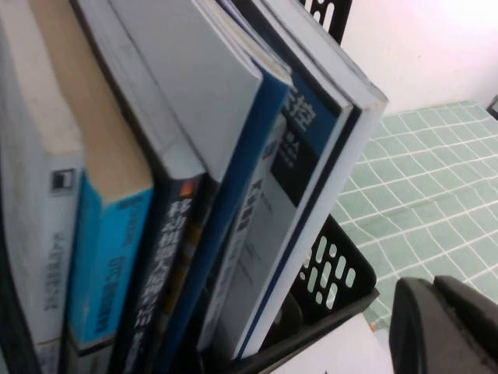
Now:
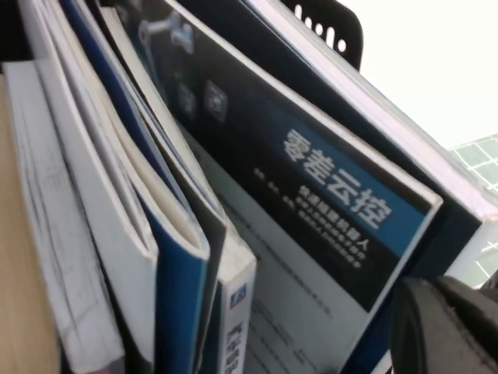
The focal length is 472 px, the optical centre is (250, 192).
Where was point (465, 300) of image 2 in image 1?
on the gripper
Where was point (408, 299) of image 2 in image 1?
on the gripper
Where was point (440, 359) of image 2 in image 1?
on the gripper
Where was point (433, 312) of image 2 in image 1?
on the gripper
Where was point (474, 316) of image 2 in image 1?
on the gripper
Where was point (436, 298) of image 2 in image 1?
on the gripper
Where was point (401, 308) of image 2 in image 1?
on the gripper
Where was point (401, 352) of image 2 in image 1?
on the gripper
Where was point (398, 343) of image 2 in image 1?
on the gripper
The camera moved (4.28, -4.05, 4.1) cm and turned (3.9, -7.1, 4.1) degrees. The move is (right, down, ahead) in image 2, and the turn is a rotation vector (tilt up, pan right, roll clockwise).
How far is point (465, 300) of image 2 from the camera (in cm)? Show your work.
In image 1: it moves with the camera, so can't triangulate
Depth by eye ~ 9.9 cm
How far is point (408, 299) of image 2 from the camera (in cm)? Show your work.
In image 1: it moves with the camera, so can't triangulate
Depth by eye ~ 10.3 cm
